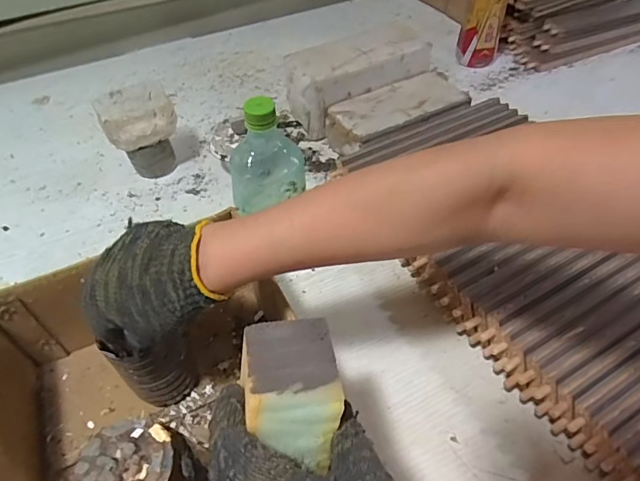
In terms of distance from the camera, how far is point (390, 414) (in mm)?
445

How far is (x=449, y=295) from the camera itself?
487 millimetres

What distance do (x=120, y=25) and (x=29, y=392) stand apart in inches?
30.70

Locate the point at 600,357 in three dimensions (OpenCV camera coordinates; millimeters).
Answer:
(266, 110, 428)

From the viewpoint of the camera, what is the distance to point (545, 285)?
0.478 meters

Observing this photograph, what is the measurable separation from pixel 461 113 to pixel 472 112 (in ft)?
0.057

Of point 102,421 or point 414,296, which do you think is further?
point 414,296

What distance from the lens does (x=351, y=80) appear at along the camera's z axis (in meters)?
0.693

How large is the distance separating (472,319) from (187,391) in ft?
0.982

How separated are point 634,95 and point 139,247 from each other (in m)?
0.930

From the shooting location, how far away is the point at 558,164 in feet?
0.838

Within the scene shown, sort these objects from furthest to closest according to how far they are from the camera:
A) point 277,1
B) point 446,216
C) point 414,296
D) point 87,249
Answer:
point 277,1 > point 87,249 > point 414,296 > point 446,216

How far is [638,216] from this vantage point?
22.7cm

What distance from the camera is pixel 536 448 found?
42.2 cm

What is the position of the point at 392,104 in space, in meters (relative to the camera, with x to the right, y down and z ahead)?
(0.112, -0.211, 0.702)

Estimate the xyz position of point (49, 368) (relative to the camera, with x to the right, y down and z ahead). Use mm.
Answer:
(-284, 134, 474)

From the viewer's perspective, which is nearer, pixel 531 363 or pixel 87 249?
pixel 531 363

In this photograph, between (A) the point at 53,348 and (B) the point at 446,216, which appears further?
(A) the point at 53,348

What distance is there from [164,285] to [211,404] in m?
0.192

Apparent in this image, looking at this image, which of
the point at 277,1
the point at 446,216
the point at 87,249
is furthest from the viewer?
the point at 277,1

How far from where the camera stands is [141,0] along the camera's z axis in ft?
2.961

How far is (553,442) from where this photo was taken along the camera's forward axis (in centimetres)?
42.4

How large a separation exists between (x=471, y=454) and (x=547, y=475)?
0.067 m
